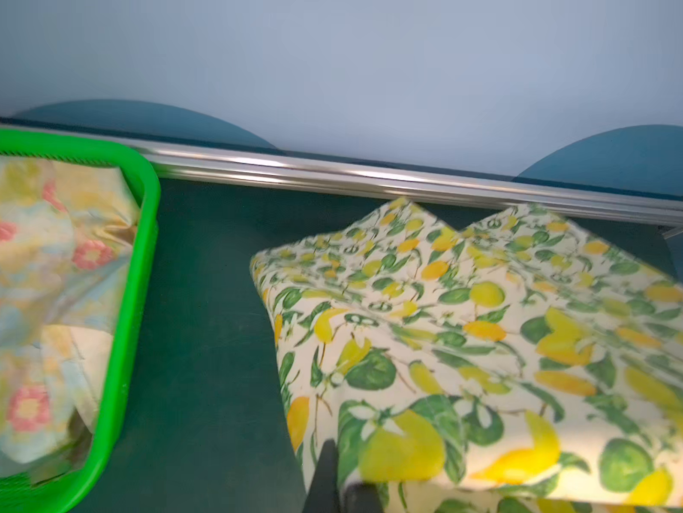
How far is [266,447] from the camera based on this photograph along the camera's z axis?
355mm

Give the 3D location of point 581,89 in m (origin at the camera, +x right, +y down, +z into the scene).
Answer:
(0.280, -0.181, 0.350)

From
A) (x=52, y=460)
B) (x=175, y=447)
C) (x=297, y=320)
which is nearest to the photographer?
(x=297, y=320)

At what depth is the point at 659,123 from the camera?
39.4cm

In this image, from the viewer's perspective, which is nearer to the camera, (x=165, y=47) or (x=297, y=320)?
(x=297, y=320)

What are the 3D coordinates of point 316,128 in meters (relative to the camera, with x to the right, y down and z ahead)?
(-0.034, -0.159, 0.397)

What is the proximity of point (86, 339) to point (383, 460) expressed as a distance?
35.1cm

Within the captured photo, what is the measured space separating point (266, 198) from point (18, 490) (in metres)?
0.409

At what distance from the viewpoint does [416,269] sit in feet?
0.835

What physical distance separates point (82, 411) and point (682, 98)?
0.755 metres

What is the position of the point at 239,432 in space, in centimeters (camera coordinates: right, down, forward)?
(-13.0, 21.1, 35.5)

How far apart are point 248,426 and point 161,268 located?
237 mm

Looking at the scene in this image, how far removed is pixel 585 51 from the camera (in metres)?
0.310

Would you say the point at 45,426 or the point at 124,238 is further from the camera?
the point at 124,238

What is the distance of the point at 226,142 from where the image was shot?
414mm

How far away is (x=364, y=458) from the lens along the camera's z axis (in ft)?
0.257

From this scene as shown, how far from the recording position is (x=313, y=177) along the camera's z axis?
1.360ft

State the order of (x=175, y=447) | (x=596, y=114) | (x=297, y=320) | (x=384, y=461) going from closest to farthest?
(x=384, y=461) → (x=297, y=320) → (x=175, y=447) → (x=596, y=114)

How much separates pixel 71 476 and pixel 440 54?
1.757ft

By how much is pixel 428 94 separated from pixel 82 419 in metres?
0.521

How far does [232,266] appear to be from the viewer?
0.425 meters

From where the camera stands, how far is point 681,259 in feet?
1.919

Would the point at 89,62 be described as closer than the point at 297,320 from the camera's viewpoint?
No
